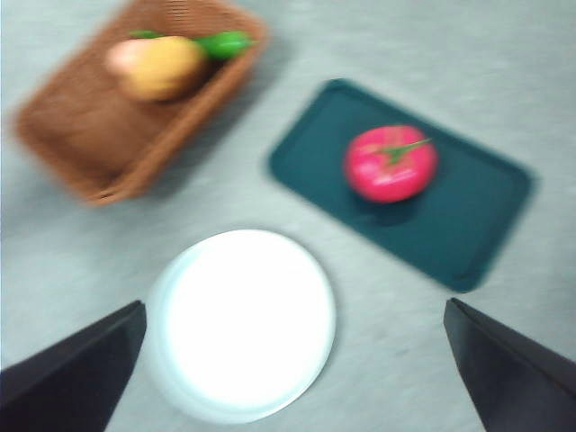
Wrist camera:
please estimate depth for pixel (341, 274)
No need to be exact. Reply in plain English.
From the viewpoint of this photo, pixel (341, 274) is 43 cm away.
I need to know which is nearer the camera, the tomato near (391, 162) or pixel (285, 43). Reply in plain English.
Of the tomato near (391, 162) and pixel (285, 43), the one in front from the camera's view is the tomato near (391, 162).
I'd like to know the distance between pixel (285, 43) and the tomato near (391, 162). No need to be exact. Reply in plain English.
distance from pixel (285, 43) to the tomato near (391, 162) is roughly 26 cm
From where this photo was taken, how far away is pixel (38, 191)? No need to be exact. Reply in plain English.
Pixel (38, 191) is at a depth of 51 cm.
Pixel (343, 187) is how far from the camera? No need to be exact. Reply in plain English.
Pixel (343, 187) is at a depth of 46 cm.
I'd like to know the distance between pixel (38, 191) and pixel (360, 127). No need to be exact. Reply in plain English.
A string stretched from pixel (38, 191) to pixel (360, 127) would measure 41 cm.
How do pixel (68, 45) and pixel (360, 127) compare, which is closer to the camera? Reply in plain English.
Measured from the camera, the closer of pixel (68, 45) and pixel (360, 127) is pixel (360, 127).
